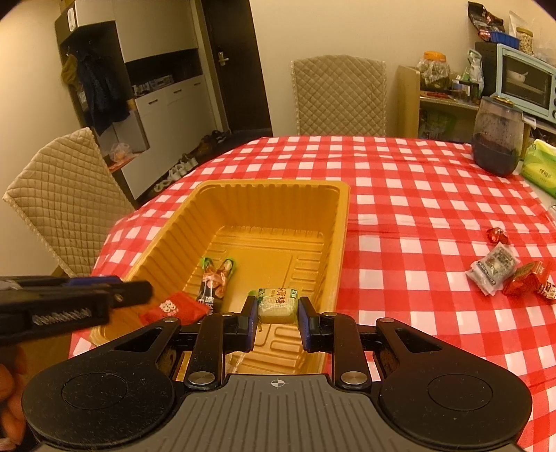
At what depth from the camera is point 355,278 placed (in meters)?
0.285

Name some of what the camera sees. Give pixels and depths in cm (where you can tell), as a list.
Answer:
- red snack packet (176, 308): 23.6 cm
- yellow plastic tray (275, 183): 34.0 cm
- grey packet (493, 268): 22.9 cm
- dark jar (497, 146)
- red candy (497, 235): 27.2 cm
- pale green snack packet (279, 305): 13.6 cm

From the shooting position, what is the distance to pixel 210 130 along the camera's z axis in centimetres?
297.2

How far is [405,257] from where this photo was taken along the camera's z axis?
0.964 ft

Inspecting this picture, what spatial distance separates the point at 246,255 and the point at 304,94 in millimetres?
1015

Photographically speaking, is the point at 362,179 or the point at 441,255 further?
the point at 362,179

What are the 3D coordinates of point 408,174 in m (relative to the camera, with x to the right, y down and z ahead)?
(0.248, -0.124, 0.437)

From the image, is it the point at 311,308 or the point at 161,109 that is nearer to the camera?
the point at 311,308

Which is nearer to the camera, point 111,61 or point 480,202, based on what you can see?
point 480,202

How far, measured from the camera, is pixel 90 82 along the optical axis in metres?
1.392

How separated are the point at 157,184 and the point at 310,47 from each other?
5.793 ft

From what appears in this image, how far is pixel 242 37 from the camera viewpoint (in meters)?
2.352

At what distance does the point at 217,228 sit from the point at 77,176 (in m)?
0.743

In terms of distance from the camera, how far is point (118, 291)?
145 mm

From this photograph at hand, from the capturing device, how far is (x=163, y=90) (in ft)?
6.811

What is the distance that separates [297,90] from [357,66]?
30.1 cm

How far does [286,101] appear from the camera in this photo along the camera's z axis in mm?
1329

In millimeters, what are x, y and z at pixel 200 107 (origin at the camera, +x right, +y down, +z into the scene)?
(-905, -1561, 2696)
